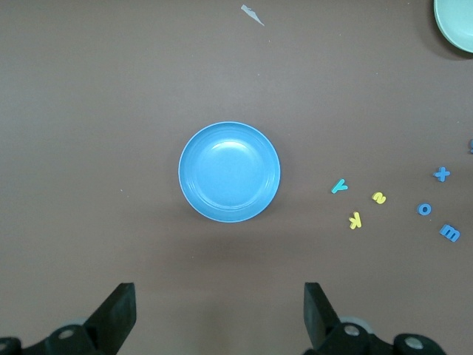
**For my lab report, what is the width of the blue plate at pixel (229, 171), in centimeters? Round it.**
approx. 20 centimeters

